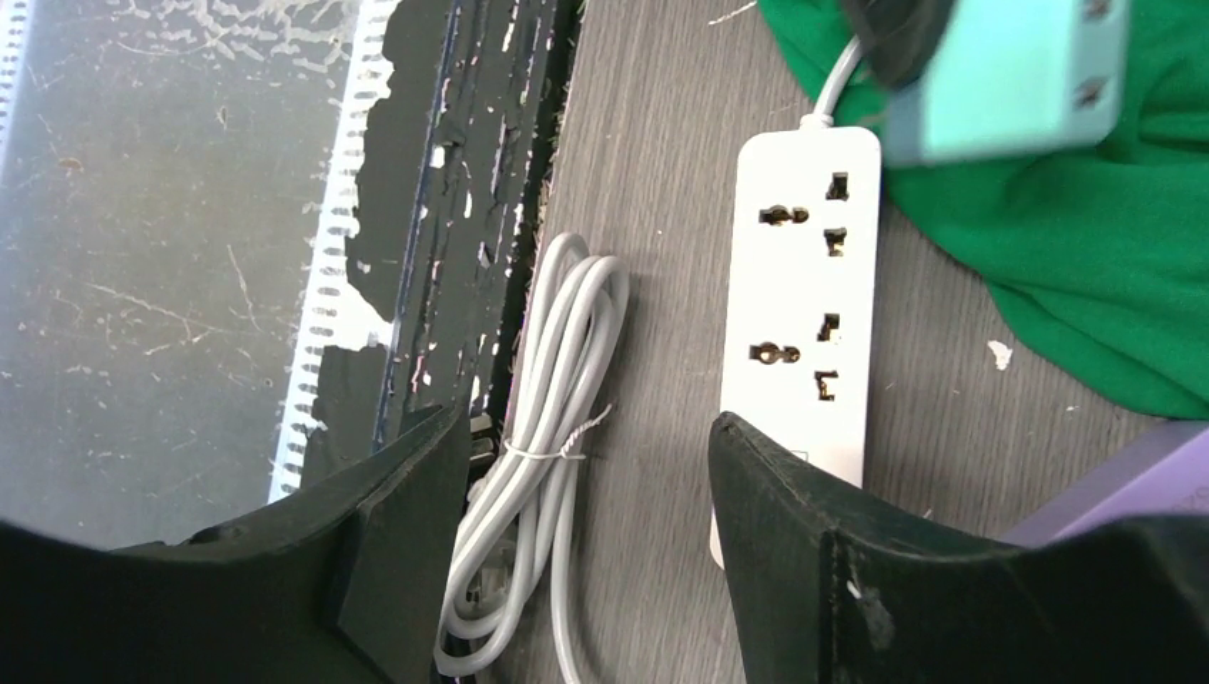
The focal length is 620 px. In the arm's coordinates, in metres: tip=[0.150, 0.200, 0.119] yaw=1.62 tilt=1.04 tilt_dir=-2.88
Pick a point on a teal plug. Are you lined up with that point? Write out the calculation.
Teal plug: pixel (1014, 96)
Going straight down, the gripper lands at: (681, 425)
Offset right in the picture ≈ 0.099 m
Offset up in the picture ≈ 0.073 m
Picture right, in the arm's axes = (cos(yaw), sin(yaw)) = (cos(1.62), sin(1.62)) = (-0.049, 0.999)
Picture up, in the arm's axes = (-sin(yaw), cos(yaw)) = (-0.999, -0.049)
Move = offset right × picture right + offset up × picture up = 0.099 × (-0.049, 0.999) + 0.073 × (-0.999, -0.049) = (-0.078, 0.095) m
Target = tip + move = (0.150, 0.200) + (-0.078, 0.095) = (0.072, 0.295) m
Distance to move = √((-0.078)² + 0.095²) = 0.123 m
Lined up (within 0.02 m)? 0.123 ≥ 0.02, so no
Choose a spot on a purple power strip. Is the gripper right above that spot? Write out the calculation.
Purple power strip: pixel (1152, 480)
Going straight down, the gripper lands at: (681, 425)
Offset right in the picture ≈ 0.142 m
Offset up in the picture ≈ -0.017 m
Picture right, in the arm's axes = (cos(yaw), sin(yaw)) = (cos(1.62), sin(1.62)) = (-0.049, 0.999)
Picture up, in the arm's axes = (-sin(yaw), cos(yaw)) = (-0.999, -0.049)
Move = offset right × picture right + offset up × picture up = 0.142 × (-0.049, 0.999) + (-0.017) × (-0.999, -0.049) = (0.010, 0.143) m
Target = tip + move = (0.150, 0.200) + (0.010, 0.143) = (0.160, 0.343) m
Distance to move = √(0.010² + 0.143²) = 0.143 m
Lined up (within 0.02 m)? 0.143 ≥ 0.02, so no
